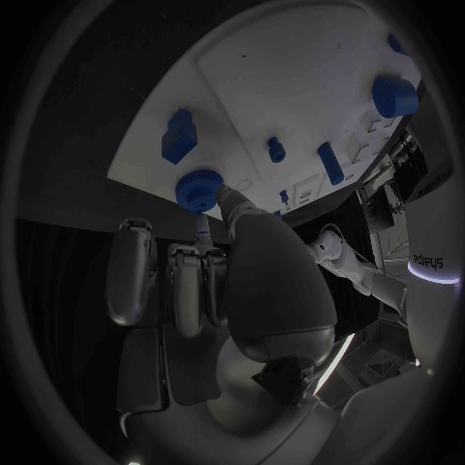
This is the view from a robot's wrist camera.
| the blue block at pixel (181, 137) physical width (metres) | 0.026 |
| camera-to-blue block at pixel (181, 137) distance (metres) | 0.064 |
